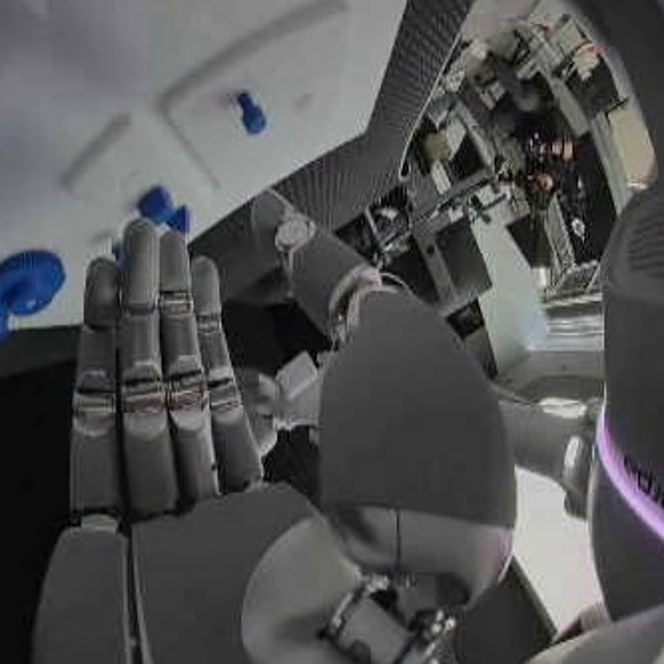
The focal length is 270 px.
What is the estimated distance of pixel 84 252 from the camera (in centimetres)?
14.0

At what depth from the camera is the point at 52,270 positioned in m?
0.112

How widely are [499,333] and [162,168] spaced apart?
4.190 metres

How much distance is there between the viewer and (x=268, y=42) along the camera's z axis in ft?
0.342

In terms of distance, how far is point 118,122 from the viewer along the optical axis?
0.086 metres

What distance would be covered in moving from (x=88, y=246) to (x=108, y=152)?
82mm

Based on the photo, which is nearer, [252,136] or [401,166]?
[252,136]

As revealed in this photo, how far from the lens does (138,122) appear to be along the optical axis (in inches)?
3.73

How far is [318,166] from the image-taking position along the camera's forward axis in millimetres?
292

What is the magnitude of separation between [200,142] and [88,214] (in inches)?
3.34

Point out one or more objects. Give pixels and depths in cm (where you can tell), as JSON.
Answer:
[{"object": "small peg", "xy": [250, 112], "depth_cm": 12.1}, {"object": "gear", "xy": [20, 282]}]

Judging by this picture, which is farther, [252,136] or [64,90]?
[252,136]

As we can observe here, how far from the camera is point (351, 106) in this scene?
0.210 m

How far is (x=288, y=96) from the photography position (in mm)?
151

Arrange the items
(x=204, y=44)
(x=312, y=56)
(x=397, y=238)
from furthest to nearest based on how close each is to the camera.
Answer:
(x=397, y=238) > (x=312, y=56) > (x=204, y=44)

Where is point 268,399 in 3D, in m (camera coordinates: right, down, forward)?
(-0.078, 0.068, 0.319)

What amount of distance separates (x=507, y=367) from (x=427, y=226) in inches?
124.00

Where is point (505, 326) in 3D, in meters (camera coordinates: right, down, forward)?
(2.482, -0.064, 3.448)
